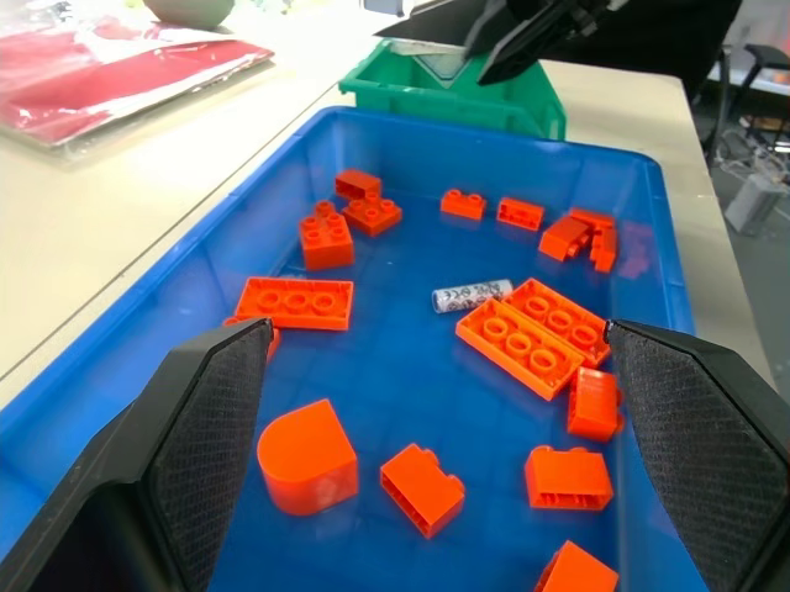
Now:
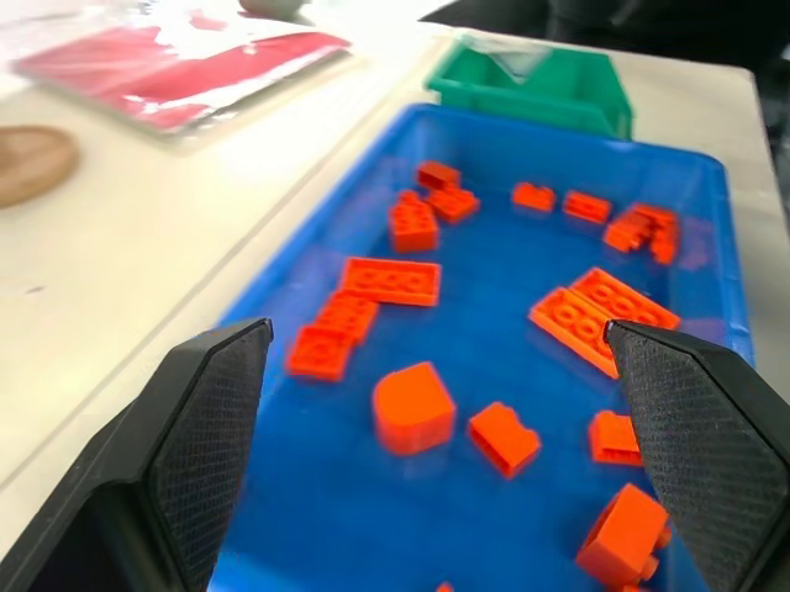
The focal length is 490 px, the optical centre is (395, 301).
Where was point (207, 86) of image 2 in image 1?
[109, 96]
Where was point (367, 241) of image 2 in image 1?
[273, 258]
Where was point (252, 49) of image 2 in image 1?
[162, 57]
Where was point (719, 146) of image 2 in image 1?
[654, 149]
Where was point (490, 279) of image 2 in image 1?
[413, 296]
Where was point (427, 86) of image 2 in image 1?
[343, 88]
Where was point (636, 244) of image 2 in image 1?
[573, 252]
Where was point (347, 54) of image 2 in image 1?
[269, 64]
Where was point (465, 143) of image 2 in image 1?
[386, 148]
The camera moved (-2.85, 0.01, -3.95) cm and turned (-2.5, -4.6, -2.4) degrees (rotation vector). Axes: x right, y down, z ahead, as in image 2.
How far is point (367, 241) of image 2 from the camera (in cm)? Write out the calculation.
Same point in image 1: (273, 258)
Lens distortion: small
Corrected for the turn = (273, 258) rotated by (2.5, 4.6, 2.4) degrees = (316, 233)
Shift in x = 316 − 367 = -51 px
Pixels from centre = 316 − 395 = -79 px
Depth = (focal length × move right − pixels from centre × move ahead) / shift = (490 × (-2.85) − (-79) × (-3.95)) / (-51) = (-1396.5 − 312.05) / (-51) = -1708.55 / (-51) = 33.5 cm
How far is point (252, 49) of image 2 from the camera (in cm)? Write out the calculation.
Same point in image 1: (162, 57)
Lens distortion: small
Corrected for the turn = (162, 57) rotated by (2.5, 4.6, 2.4) degrees = (214, 30)
Shift in x = 214 − 252 = -38 px
Pixels from centre = 214 − 395 = -181 px
Depth = (focal length × move right − pixels from centre × move ahead) / shift = (490 × (-2.85) − (-181) × (-3.95)) / (-38) = (-1396.5 − 714.95) / (-38) = -2111.45 / (-38) = 55.6 cm
